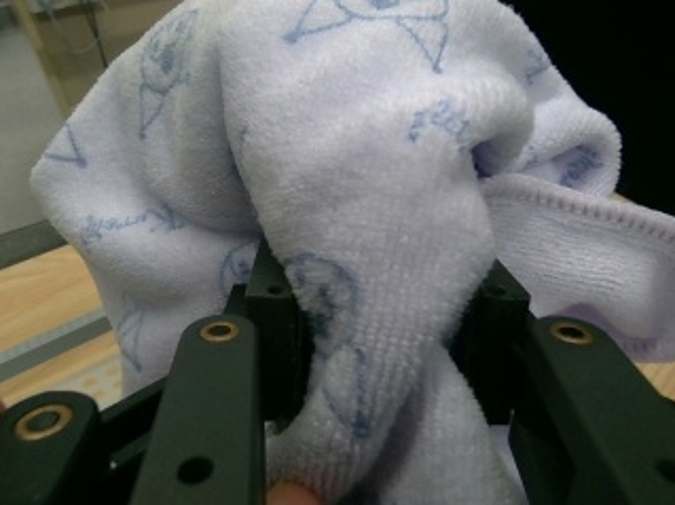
The camera sees the towel at 369,212 at a depth of 76 mm.
Between the spot at 24,81 and the spot at 333,91, the more distant from the lens is the spot at 24,81.
Along the camera's viewing axis, the spot at 183,235 is 99 mm out.
In the real scene, the spot at 398,351 and the towel at 369,212 are separated by 23 mm, point to point.
Looking through the camera, the spot at 337,68 is about 78 mm away.
